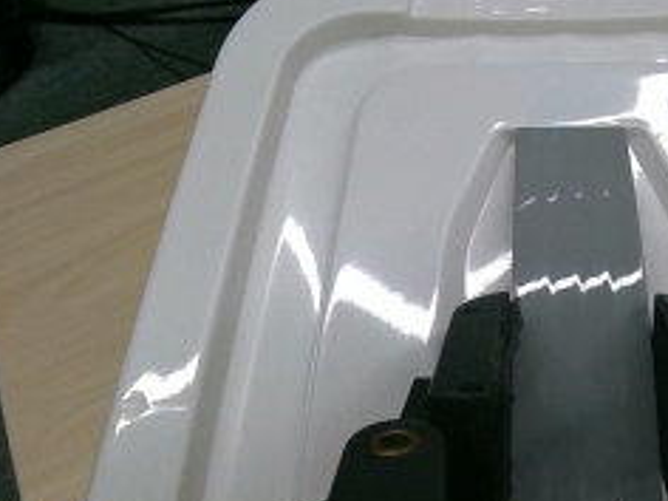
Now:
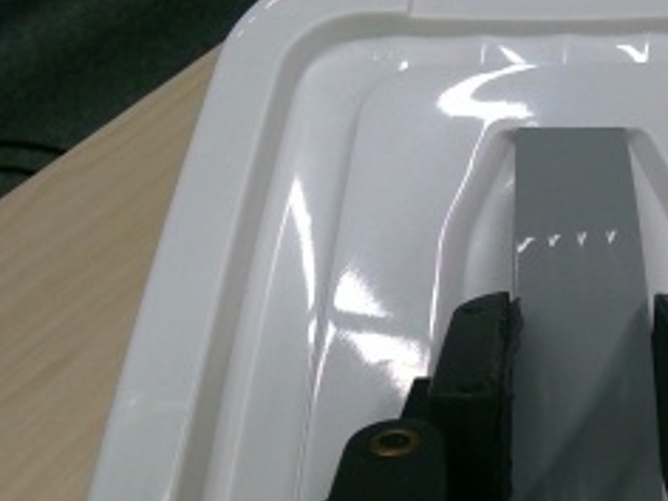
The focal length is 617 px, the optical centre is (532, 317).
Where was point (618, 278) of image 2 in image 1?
moved
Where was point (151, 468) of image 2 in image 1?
moved
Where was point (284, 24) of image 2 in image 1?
moved
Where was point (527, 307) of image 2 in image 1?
moved
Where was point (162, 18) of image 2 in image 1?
out of view
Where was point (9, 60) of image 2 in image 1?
out of view
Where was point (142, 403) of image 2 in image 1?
moved
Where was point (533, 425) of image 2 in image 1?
moved
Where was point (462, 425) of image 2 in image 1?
on the gripper
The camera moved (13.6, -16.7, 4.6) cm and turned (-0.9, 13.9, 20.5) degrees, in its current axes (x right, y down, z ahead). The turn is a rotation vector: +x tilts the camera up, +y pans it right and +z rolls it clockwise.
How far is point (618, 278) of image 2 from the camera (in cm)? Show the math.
Match in image 1: it moved, so can't triangulate
Estimated depth ≈ 10.4 cm
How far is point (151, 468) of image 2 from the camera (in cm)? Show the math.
Match in image 1: it moved, so can't triangulate
Estimated depth ≈ 9.6 cm
